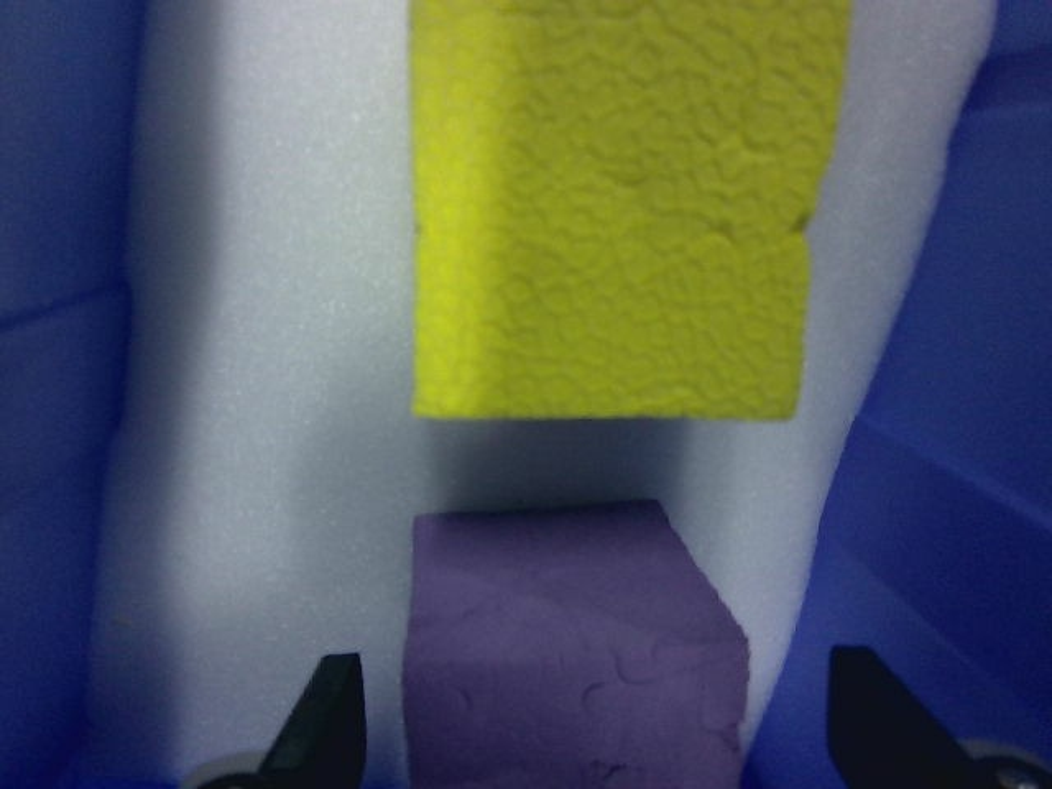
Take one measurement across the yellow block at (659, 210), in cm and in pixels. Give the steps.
True span ≈ 5.4 cm
Opposite edges: (416, 210), (814, 210)
Span in the image = 814 - 416 = 398 px
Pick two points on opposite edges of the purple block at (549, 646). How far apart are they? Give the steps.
True span ≈ 5.6 cm
Opposite edges: (406, 646), (747, 646)
Span in the image = 747 - 406 = 341 px
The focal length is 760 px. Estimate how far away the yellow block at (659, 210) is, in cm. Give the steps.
Distance = focal length · true span / span in the image = 760 · 5.4 / 398 = 10.3 cm
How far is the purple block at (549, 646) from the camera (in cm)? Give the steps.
Distance = focal length · true span / span in the image = 760 · 5.6 / 341 = 12.5 cm
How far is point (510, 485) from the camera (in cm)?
17.7
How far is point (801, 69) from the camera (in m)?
0.100
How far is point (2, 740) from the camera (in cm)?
14.3
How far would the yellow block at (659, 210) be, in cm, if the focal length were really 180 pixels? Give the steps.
Distance = focal length · true span / span in the image = 180 · 5.4 / 398 = 2.4 cm
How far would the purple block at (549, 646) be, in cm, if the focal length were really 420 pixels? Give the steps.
Distance = focal length · true span / span in the image = 420 · 5.6 / 341 = 6.9 cm
